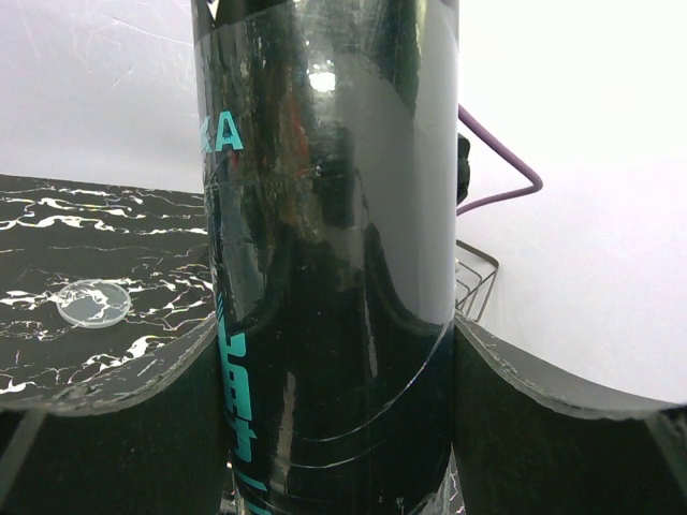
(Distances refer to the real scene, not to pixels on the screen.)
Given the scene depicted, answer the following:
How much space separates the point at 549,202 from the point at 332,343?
61.4 centimetres

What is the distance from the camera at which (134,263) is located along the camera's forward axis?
1.650 feet

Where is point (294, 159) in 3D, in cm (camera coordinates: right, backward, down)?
(-1.1, -8.8, -2.1)

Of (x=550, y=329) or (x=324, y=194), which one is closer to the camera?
(x=324, y=194)

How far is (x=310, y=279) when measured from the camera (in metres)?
0.092

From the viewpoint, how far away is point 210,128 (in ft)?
0.314

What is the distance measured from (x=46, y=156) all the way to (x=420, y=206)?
66.3cm

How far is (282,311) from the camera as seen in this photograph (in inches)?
3.73

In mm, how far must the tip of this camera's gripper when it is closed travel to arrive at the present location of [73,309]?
380

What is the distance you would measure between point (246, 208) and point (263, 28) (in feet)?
0.121

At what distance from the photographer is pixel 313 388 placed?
0.096 metres

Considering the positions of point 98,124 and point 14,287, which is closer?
point 14,287

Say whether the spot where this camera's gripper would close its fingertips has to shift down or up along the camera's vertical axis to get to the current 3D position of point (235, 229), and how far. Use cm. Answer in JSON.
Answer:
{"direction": "up", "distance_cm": 2.7}

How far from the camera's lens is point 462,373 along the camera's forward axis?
11.7 cm

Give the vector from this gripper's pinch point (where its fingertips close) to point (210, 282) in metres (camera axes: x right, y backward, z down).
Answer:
(-0.171, -0.382, 0.007)

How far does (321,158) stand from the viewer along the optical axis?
0.087m

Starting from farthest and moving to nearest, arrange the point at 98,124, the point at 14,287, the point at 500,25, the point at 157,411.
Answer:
the point at 500,25 > the point at 98,124 > the point at 14,287 > the point at 157,411

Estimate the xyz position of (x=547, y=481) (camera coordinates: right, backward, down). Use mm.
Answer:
(35, -72, 38)

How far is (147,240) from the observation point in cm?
54.8

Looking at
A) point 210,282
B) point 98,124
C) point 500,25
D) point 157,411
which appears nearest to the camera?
point 157,411

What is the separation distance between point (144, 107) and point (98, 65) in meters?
0.076

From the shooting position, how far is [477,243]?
71.5 cm

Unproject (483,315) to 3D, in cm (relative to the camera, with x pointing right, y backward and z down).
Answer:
(23.0, -71.2, 9.1)

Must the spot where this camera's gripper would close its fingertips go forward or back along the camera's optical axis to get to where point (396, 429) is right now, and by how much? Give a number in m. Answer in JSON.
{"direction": "back", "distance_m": 0.047}

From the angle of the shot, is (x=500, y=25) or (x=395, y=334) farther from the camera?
(x=500, y=25)

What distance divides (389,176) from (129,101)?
63.8 centimetres

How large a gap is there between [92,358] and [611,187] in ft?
2.091
